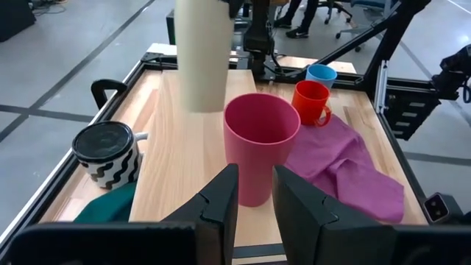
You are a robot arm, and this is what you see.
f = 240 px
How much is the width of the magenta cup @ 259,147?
66 mm
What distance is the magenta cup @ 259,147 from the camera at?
217 mm
